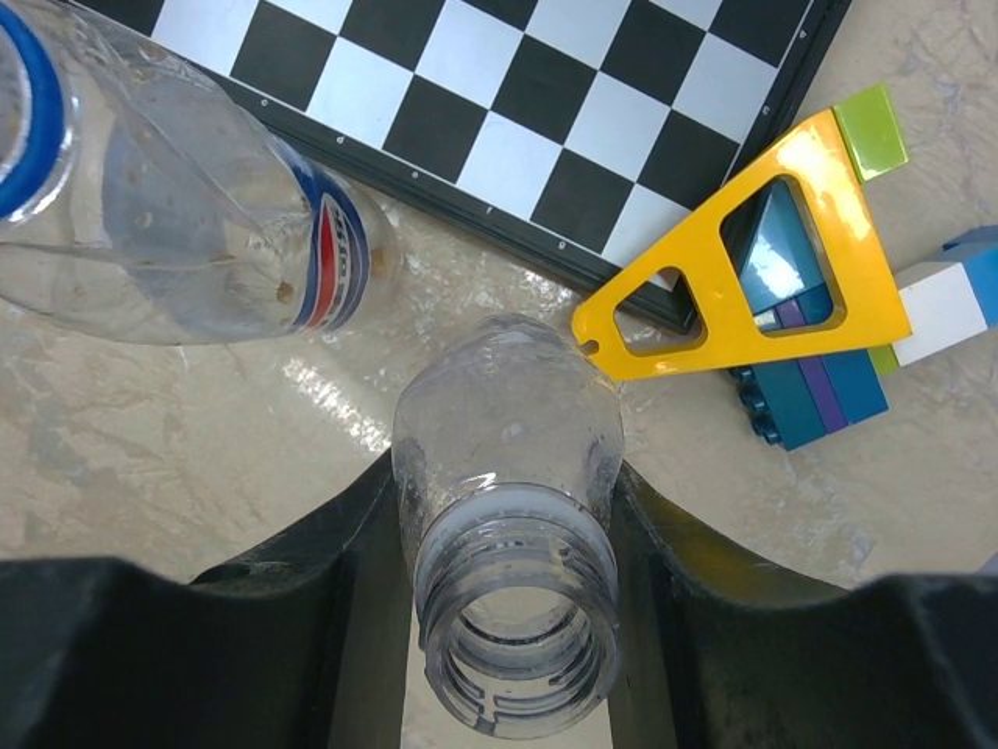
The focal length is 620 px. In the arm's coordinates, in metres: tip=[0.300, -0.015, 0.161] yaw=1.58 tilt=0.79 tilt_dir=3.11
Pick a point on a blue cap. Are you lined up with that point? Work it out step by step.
Blue cap: at (28, 78)
Spot straight below the gripper: (505, 457)
Gap right in the picture ≈ -0.059 m
Gap up in the picture ≈ 0.061 m
Picture right, in the arm's axes = (cos(yaw), sin(yaw)) = (cos(1.58), sin(1.58)) = (-0.009, 1.000)
Picture up, in the arm's axes = (-sin(yaw), cos(yaw)) = (-1.000, -0.009)
Move = gap right · picture right + gap up · picture up = -0.059 · (-0.009, 1.000) + 0.061 · (-1.000, -0.009) = (-0.060, -0.060) m
Target = tip + move = (0.300, -0.015) + (-0.060, -0.060) = (0.240, -0.075) m
Length of the move = √((-0.060)² + (-0.060)²) = 0.085 m
Lined up (within 0.02 m)? 0.085 ≥ 0.02, so no
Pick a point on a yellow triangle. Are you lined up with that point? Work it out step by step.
Yellow triangle: at (867, 319)
Spot straight below the gripper: (505, 457)
Gap right in the picture ≈ 0.149 m
Gap up in the picture ≈ 0.036 m
Picture right, in the arm's axes = (cos(yaw), sin(yaw)) = (cos(1.58), sin(1.58)) = (-0.009, 1.000)
Picture up, in the arm's axes = (-sin(yaw), cos(yaw)) = (-1.000, -0.009)
Move = gap right · picture right + gap up · picture up = 0.149 · (-0.009, 1.000) + 0.036 · (-1.000, -0.009) = (-0.037, 0.149) m
Target = tip + move = (0.300, -0.015) + (-0.037, 0.149) = (0.263, 0.134) m
Length of the move = √((-0.037)² + 0.149²) = 0.154 m
Lined up (within 0.02 m)? 0.154 ≥ 0.02, so no
